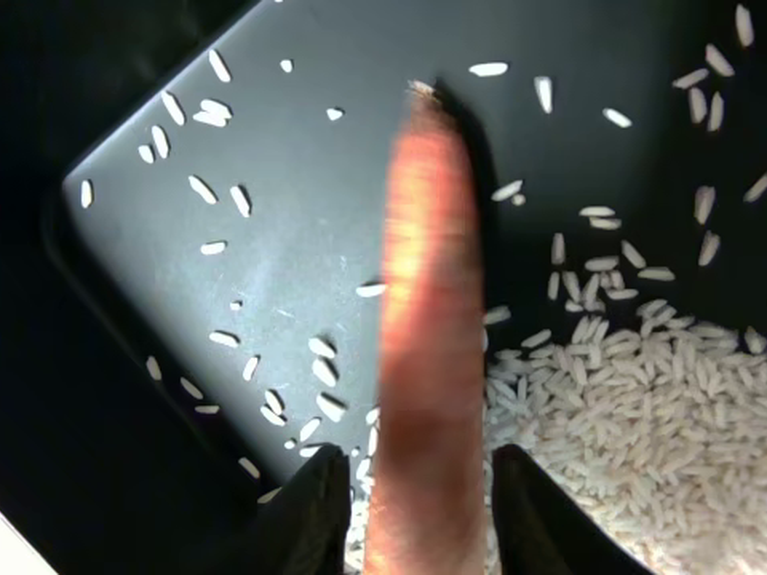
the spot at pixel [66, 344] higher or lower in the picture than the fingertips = higher
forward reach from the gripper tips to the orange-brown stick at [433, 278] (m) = 0.026
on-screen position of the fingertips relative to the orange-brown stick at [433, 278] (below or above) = below
